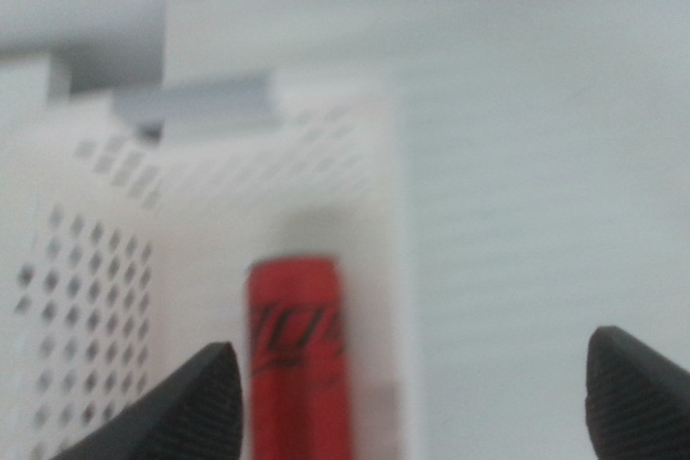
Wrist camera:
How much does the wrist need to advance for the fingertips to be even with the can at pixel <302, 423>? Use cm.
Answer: 13.1 cm
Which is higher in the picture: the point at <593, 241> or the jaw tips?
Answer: the point at <593, 241>
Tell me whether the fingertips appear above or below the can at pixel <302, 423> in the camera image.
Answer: above
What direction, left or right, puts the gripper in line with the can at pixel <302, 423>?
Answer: left
